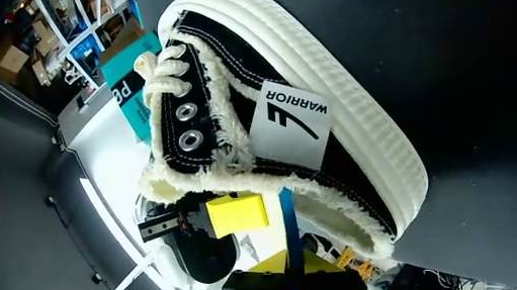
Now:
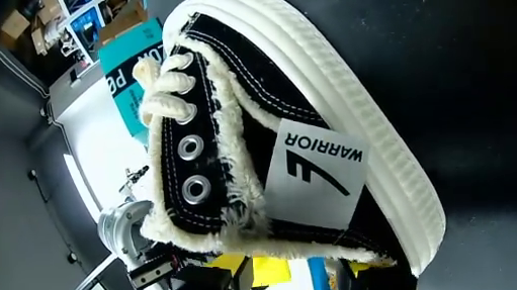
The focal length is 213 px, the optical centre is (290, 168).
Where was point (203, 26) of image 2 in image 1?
[191, 21]
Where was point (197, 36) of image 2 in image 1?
[187, 30]
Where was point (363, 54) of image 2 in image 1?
[324, 21]
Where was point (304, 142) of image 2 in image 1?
[280, 97]
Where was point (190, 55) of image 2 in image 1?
[183, 46]
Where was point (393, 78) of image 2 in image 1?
[352, 36]
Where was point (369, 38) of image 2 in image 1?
[326, 7]
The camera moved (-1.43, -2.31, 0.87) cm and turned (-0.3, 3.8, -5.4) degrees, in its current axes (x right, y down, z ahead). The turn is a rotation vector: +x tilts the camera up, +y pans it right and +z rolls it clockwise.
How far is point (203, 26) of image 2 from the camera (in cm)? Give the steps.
Same point in image 1: (191, 21)
Lens distortion: too large to triangulate
Depth by eye: about 9.1 cm
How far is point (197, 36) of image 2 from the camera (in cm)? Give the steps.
Same point in image 1: (187, 30)
Lens distortion: too large to triangulate
Depth by eye: about 9.2 cm
